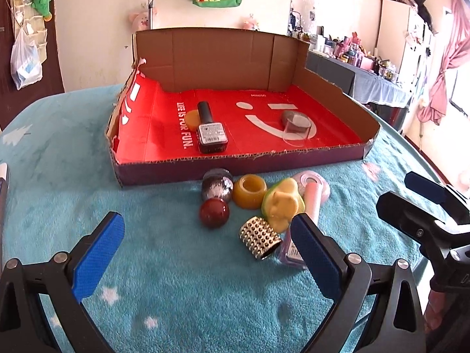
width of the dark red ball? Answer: ~2.6 cm
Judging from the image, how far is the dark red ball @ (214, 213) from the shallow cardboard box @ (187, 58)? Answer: ~31.5 cm
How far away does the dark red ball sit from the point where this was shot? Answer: ~16.1 cm
